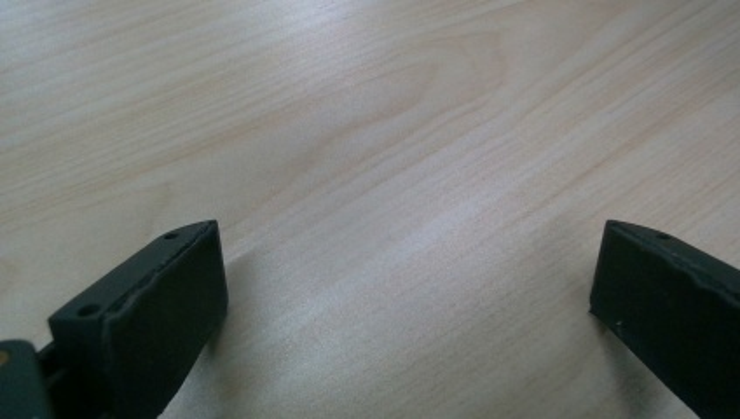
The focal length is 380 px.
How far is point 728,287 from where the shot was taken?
6.2 cm

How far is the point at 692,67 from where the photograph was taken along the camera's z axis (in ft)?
0.51

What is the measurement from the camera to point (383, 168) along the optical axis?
0.438ft

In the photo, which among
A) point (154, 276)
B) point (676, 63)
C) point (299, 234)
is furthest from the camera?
point (676, 63)

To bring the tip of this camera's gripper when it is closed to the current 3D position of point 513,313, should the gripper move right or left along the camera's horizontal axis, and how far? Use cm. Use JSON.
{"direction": "right", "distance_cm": 3.4}

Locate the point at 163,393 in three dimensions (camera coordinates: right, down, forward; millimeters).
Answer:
(-37, 33, 68)

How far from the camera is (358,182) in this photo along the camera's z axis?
0.13m

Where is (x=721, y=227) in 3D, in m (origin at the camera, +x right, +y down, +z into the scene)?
(0.120, 0.006, 0.128)

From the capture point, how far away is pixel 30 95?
5.44 inches

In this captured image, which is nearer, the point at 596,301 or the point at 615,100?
the point at 596,301

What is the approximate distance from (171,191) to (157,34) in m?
0.07

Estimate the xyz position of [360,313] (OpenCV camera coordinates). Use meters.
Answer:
(-0.002, 0.032, 0.115)

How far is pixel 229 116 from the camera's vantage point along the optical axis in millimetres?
140

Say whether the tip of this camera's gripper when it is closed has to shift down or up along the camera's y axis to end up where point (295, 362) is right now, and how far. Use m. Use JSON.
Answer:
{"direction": "down", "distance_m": 0.038}

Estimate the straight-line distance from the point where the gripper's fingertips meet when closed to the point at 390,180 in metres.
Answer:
0.03

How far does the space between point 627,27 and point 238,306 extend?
19.1 centimetres

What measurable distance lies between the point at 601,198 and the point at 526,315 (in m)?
0.05

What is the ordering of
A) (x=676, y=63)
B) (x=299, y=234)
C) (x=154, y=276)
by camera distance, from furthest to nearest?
(x=676, y=63)
(x=299, y=234)
(x=154, y=276)

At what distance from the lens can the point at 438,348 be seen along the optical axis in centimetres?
11.2

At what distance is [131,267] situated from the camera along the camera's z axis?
68 millimetres

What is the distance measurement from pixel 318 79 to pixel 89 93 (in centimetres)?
8.6

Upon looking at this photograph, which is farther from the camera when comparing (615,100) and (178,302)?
(615,100)

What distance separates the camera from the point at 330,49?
154mm

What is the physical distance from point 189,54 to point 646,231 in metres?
0.16

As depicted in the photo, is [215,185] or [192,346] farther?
[215,185]

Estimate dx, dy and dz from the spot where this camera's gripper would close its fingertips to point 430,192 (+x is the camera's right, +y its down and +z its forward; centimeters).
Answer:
(1.1, -1.2, 1.8)

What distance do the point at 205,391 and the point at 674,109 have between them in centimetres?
19.1
